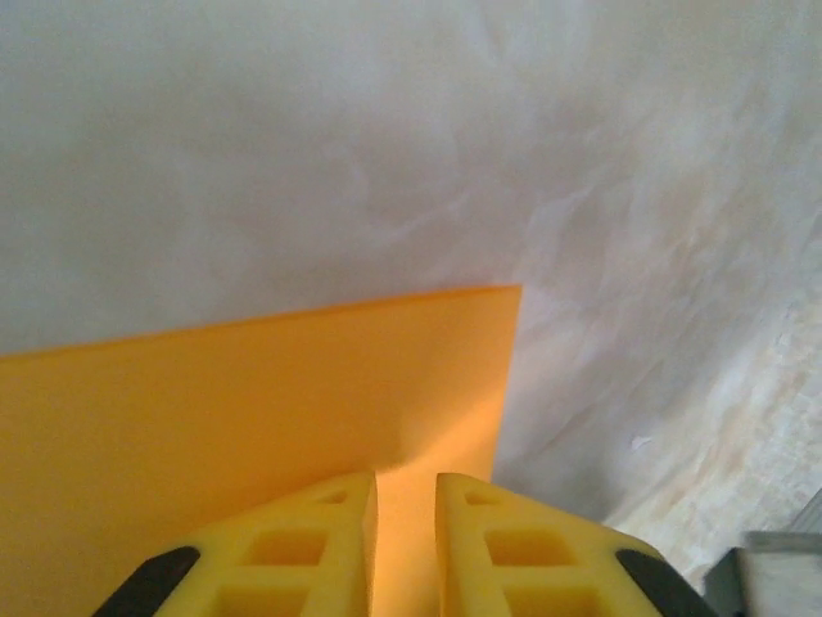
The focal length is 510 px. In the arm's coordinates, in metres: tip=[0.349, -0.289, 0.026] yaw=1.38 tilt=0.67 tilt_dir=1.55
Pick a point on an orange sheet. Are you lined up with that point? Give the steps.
Orange sheet: at (141, 440)
Where the gripper would land if lowered vertically: (379, 473)
Gap right in the picture ≈ -0.040 m
Gap up in the picture ≈ 0.023 m
Picture right, in the arm's axes = (cos(yaw), sin(yaw)) = (cos(1.38), sin(1.38)) = (0.190, 0.982)
Picture up, in the arm's axes = (-sin(yaw), cos(yaw)) = (-0.982, 0.190)
Move = gap right × picture right + gap up × picture up = -0.040 × (0.190, 0.982) + 0.023 × (-0.982, 0.190) = (-0.030, -0.035) m
Goal = tip + move = (0.349, -0.289) + (-0.030, -0.035) = (0.319, -0.324) m
Distance to move = √((-0.030)² + (-0.035)²) = 0.046 m
Lined up (within 0.02 m)? 0.046 ≥ 0.02, so no
